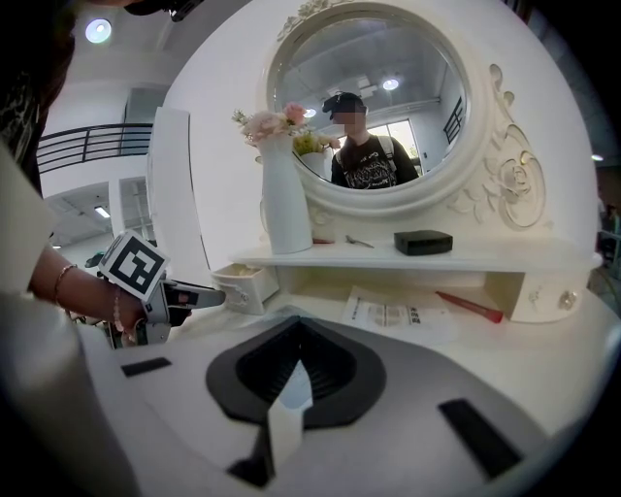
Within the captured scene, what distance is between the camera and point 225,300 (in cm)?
25.9

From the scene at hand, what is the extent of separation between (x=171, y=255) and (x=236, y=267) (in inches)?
28.59

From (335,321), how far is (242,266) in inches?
10.16

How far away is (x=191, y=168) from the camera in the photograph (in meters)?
0.744

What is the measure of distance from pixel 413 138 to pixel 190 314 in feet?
13.680

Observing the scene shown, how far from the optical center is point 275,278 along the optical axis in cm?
28.7

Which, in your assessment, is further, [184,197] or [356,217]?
[184,197]

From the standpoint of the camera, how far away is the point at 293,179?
26.6cm

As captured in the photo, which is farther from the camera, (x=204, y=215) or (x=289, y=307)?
(x=204, y=215)

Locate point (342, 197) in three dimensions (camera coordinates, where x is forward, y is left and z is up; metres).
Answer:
(0.270, -0.066, 0.096)

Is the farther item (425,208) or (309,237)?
(309,237)

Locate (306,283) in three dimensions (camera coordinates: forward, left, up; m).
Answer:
(0.336, 0.004, -0.086)

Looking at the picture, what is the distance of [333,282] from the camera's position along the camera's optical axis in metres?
0.321

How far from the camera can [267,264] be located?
0.857 feet

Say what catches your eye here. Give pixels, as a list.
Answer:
- red pen [471, 305]

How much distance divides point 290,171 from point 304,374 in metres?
0.316

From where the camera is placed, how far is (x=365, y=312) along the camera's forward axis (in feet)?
0.659

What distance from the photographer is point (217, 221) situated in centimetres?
64.7
